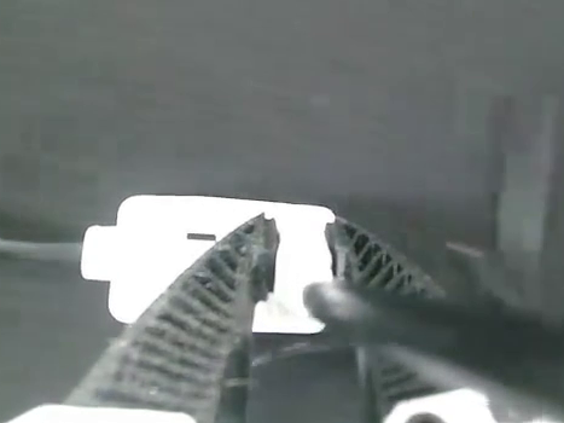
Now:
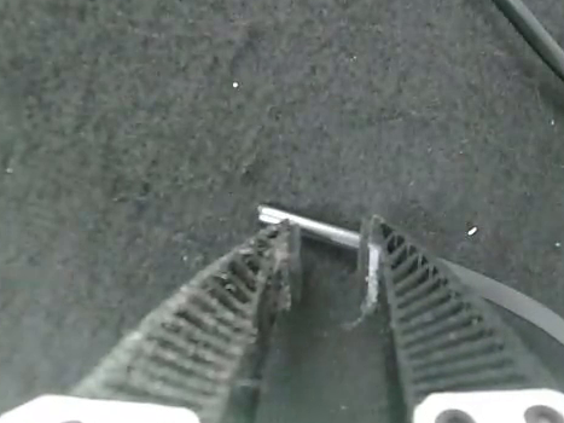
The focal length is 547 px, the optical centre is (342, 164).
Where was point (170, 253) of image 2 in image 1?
out of view
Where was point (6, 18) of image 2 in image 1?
out of view
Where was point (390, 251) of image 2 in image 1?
on the gripper
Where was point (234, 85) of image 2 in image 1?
out of view
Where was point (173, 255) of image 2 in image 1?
out of view
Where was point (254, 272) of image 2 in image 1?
on the gripper
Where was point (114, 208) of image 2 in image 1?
out of view
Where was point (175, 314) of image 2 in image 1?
on the gripper
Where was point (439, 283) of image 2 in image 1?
on the gripper
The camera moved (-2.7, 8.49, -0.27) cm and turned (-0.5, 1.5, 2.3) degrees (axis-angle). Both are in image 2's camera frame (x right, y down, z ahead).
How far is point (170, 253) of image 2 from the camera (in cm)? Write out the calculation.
Same point in image 1: out of view, so can't triangulate
Depth: about 12.7 cm
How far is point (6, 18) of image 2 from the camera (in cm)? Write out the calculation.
Same point in image 1: out of view, so can't triangulate
Depth: about 12.1 cm
